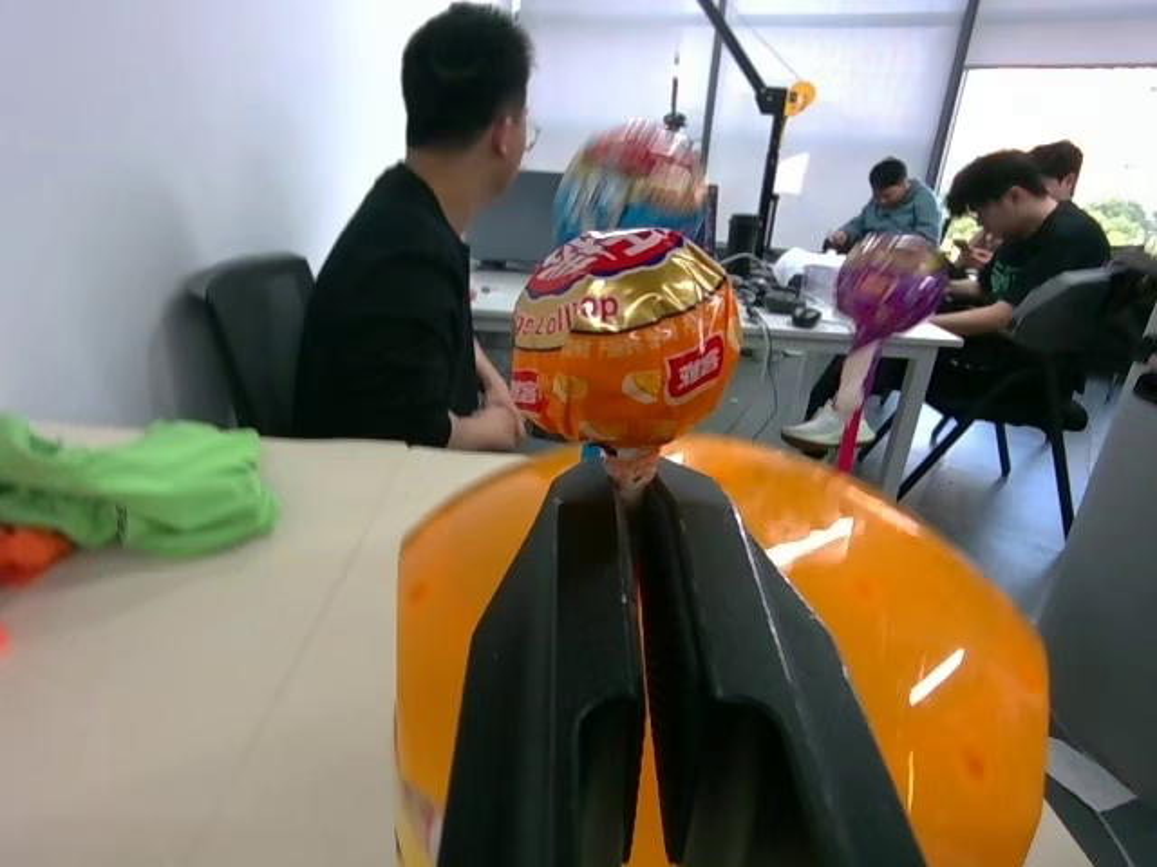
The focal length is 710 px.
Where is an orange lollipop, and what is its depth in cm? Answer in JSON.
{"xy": [626, 336], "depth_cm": 7.9}
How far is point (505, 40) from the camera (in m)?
0.863
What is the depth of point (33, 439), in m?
0.469
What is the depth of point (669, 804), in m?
0.070
